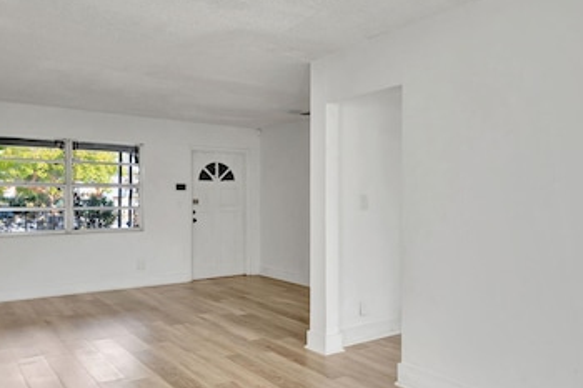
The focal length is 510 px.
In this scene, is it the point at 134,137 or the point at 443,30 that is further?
the point at 134,137

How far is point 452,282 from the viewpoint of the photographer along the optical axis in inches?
118

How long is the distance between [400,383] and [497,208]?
4.56ft

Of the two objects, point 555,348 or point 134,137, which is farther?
point 134,137

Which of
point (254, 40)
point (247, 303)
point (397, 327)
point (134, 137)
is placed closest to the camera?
point (254, 40)

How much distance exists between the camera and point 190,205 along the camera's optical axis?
777cm

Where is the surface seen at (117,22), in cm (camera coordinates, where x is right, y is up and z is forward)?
(-110, 111, 343)

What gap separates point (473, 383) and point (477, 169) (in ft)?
4.10

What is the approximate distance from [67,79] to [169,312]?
259 centimetres

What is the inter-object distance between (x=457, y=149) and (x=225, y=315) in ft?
11.3

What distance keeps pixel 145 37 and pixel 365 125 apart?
1802 millimetres

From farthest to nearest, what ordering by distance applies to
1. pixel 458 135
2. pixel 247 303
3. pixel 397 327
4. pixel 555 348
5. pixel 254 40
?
pixel 247 303 > pixel 397 327 > pixel 254 40 > pixel 458 135 > pixel 555 348

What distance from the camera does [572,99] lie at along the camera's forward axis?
2.36 metres

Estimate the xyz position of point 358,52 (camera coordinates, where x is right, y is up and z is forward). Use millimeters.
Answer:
(511, 1051, 3718)

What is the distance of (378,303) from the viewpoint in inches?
175

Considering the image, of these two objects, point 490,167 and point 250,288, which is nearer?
point 490,167

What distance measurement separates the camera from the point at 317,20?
3.26 metres

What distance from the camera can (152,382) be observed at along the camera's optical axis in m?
3.61

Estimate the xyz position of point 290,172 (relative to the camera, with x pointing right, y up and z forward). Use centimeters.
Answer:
(2, 33, 776)

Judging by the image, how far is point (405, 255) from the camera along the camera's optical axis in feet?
11.0

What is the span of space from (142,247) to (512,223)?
5.75 m

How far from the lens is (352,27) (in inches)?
132

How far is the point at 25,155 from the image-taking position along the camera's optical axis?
667 cm
